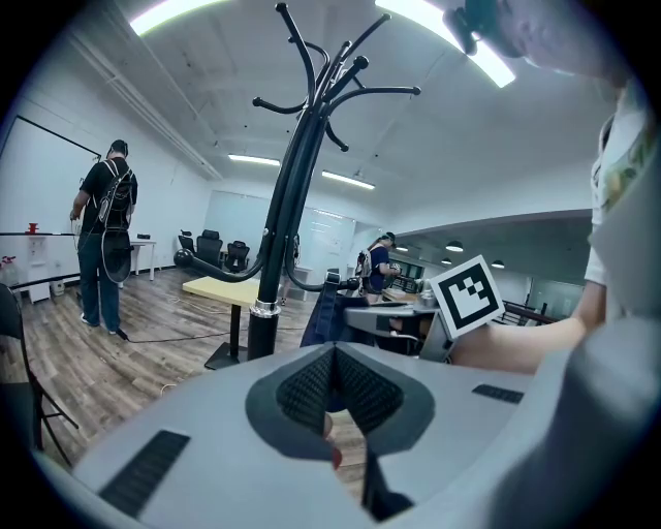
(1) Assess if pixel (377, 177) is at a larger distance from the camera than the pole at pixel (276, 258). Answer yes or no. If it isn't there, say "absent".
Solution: Yes
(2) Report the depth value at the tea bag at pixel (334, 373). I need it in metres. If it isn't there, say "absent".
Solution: absent
